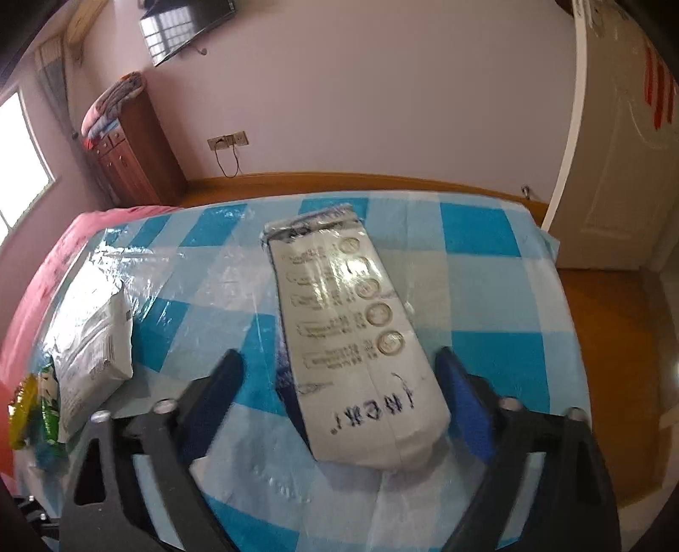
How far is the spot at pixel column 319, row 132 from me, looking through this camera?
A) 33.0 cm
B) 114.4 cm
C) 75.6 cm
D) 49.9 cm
B
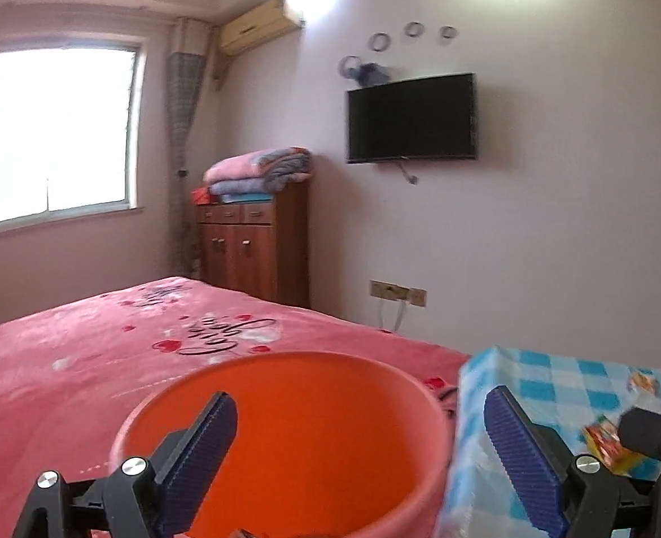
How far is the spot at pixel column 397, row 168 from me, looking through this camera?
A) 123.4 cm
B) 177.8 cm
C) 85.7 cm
B
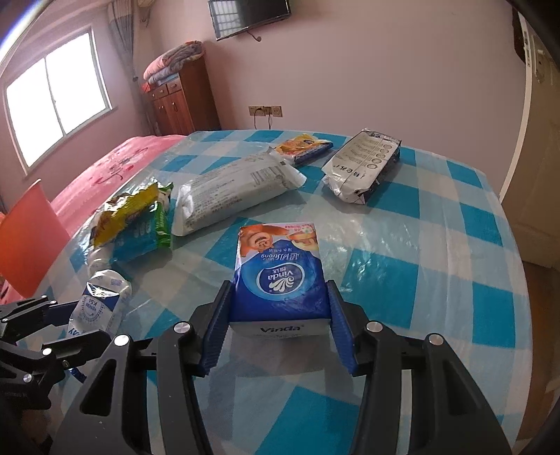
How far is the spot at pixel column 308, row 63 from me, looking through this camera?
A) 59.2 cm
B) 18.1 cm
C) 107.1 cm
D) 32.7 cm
C
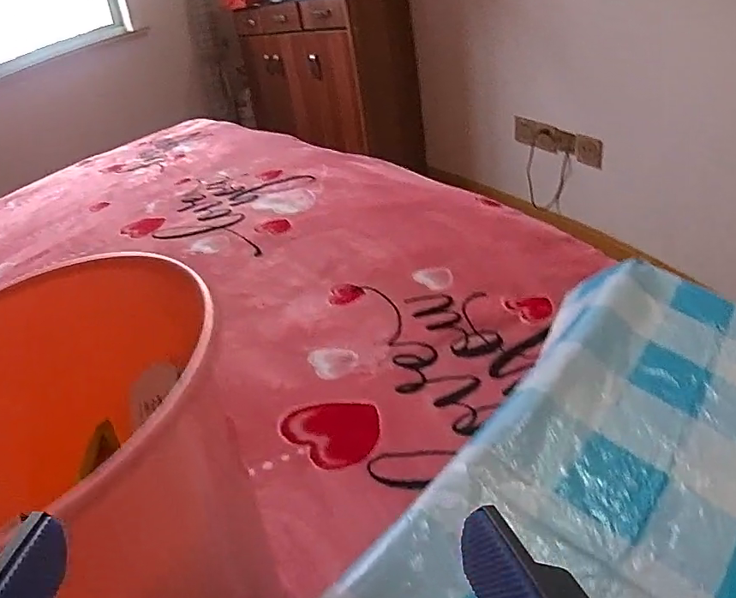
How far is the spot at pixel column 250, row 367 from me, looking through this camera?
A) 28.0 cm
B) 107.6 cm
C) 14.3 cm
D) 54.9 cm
D
